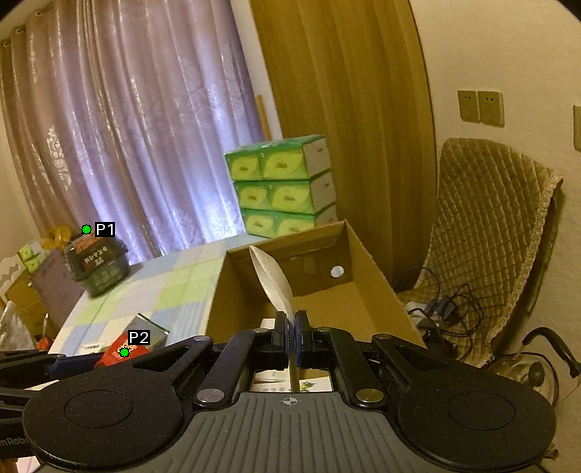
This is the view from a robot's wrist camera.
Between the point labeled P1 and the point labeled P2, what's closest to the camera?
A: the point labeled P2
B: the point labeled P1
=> A
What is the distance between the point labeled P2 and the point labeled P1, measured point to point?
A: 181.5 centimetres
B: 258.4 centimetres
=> A
